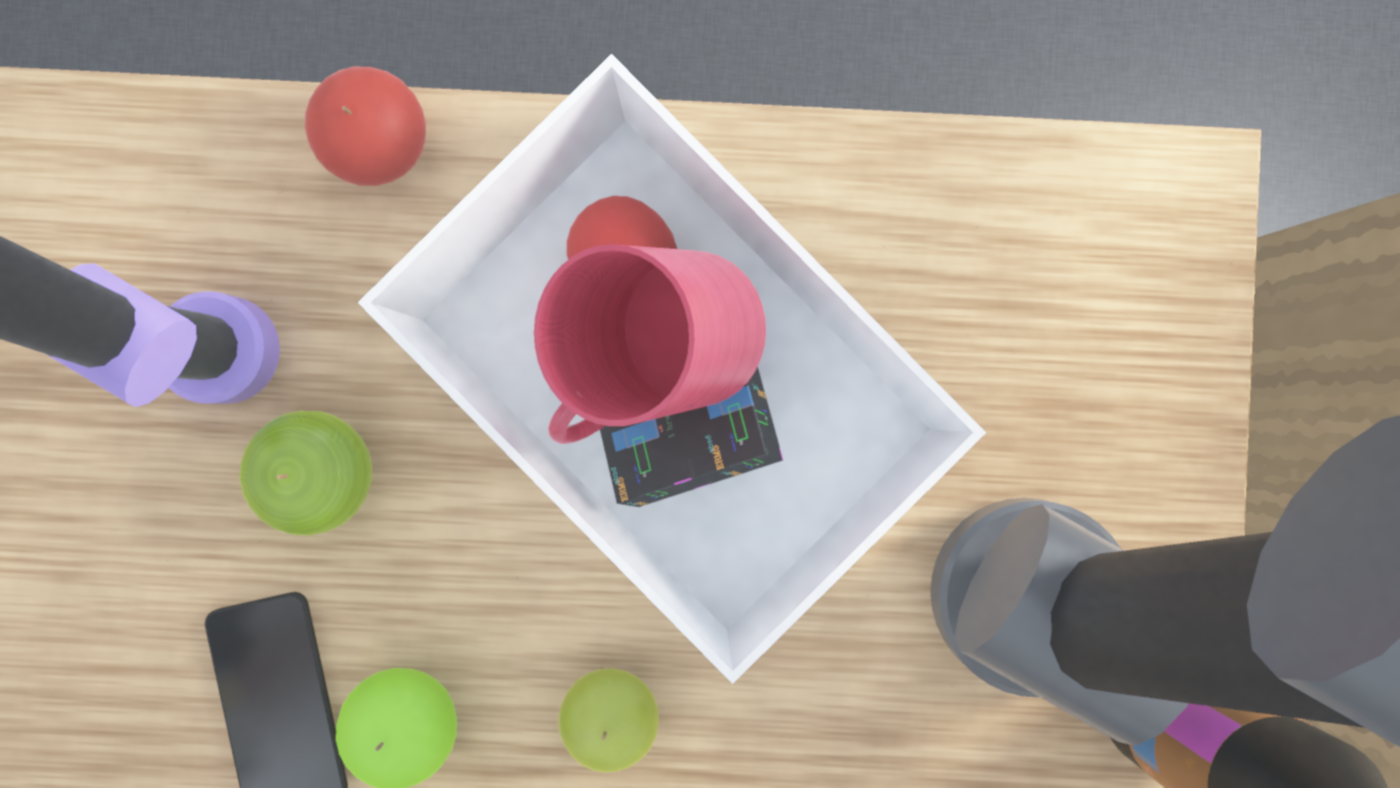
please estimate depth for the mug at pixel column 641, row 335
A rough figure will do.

0.65 m

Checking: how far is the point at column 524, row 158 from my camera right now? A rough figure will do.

0.63 m

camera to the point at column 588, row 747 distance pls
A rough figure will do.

0.68 m

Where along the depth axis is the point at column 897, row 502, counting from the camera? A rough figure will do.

0.63 m

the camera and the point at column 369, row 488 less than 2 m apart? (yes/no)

Yes

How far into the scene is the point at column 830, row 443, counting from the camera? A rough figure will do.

0.74 m

